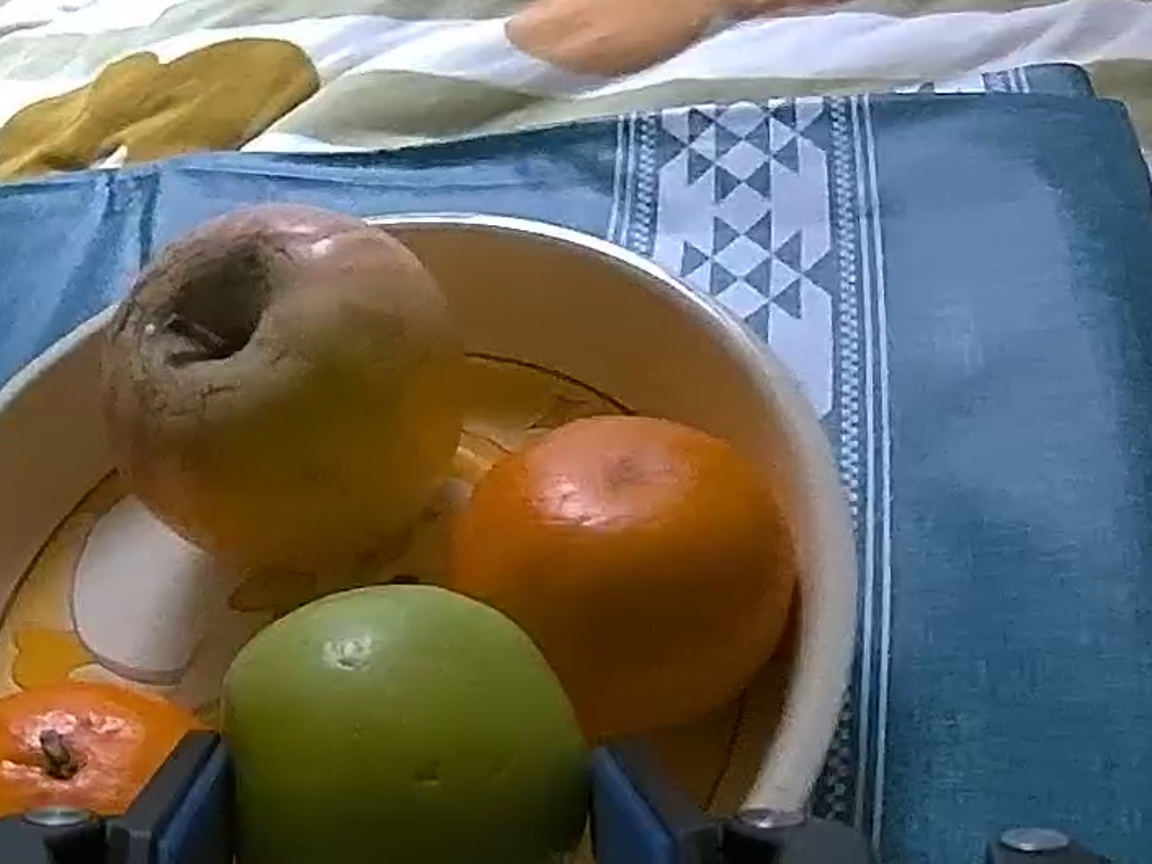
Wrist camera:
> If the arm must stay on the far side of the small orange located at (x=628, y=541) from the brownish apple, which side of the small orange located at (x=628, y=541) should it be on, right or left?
right
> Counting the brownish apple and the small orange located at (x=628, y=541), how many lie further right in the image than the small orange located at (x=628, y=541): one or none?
none
